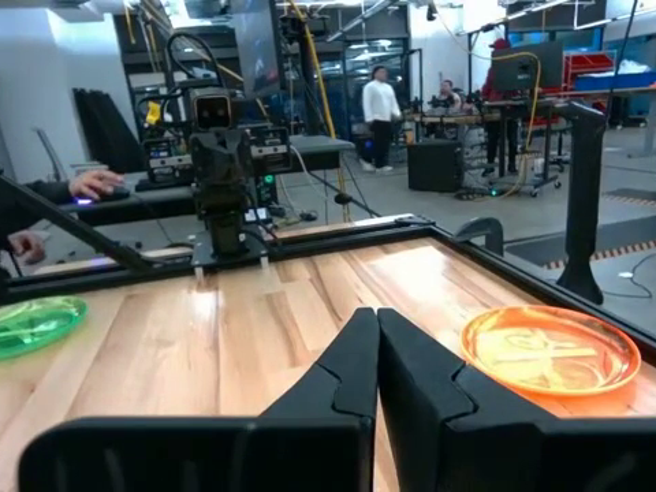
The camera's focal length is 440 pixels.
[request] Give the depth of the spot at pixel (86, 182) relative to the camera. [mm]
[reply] 1131 mm
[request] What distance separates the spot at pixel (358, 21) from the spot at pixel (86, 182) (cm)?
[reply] 506.8 cm
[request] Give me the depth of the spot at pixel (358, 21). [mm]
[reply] 5375 mm
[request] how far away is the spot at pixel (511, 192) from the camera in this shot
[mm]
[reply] 4421 mm
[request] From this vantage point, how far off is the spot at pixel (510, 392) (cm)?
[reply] 6.5 cm
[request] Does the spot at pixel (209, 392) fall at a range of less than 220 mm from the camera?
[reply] No
